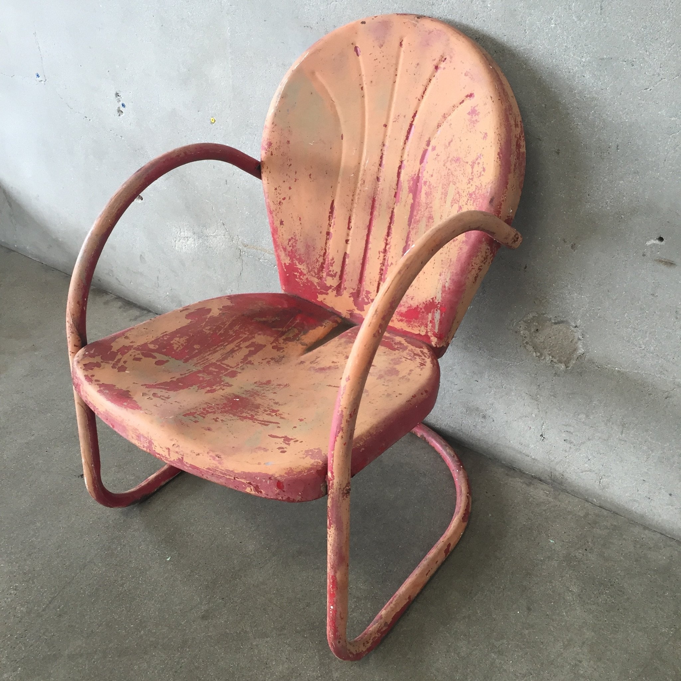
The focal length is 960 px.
- Which is closer to the camera if you compare the chair backrest near 389,167 and the chair armrest near 382,322?
a) the chair backrest b) the chair armrest
- b)
- The curved tubular armrest near 347,432 vs the point at 553,300: is the first one farther from the camera?
a) No b) Yes
- a)
- From the camera's point of view, is the point at 259,107 or the chair seat near 252,391 farther away?
a) the point at 259,107 b) the chair seat near 252,391
- a)
- Any idea how far the chair seat near 252,391 is from the curved tubular armrest near 347,432?
a) 23 centimetres b) 15 centimetres c) 9 centimetres d) 37 centimetres
- a)
- How far away from the viewer does the point at 151,336 sit?
a) 89 centimetres b) 147 centimetres
- b)
